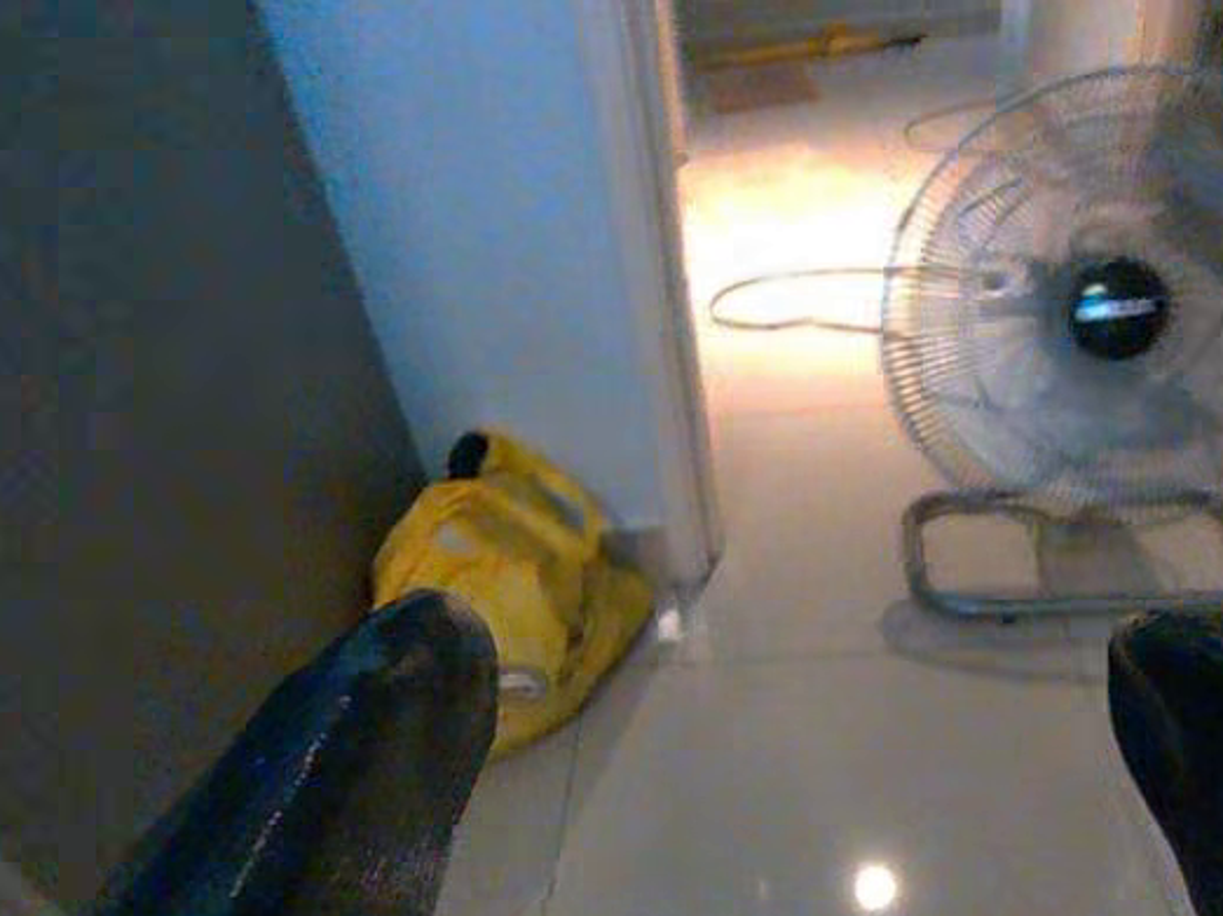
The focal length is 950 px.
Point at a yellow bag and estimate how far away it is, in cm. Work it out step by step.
Location: (511, 575)
Endpoints: (432, 484), (594, 687)
Apparent span = √((594 - 432)² + (687 - 484)²) = 260 px
Actual span ≈ 26.9 cm
Distance = focal length × actual span / apparent span = 950 × 26.9 / 260 = 98.3 cm
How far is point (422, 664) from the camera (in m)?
0.086
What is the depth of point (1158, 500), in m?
1.030
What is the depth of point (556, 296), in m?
0.990
